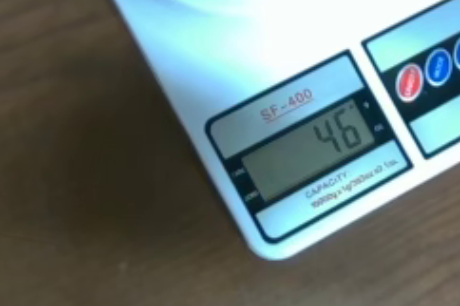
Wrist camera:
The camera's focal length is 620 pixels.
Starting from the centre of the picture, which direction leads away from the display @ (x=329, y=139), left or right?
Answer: Left
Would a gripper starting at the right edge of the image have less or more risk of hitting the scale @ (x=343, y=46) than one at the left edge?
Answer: More
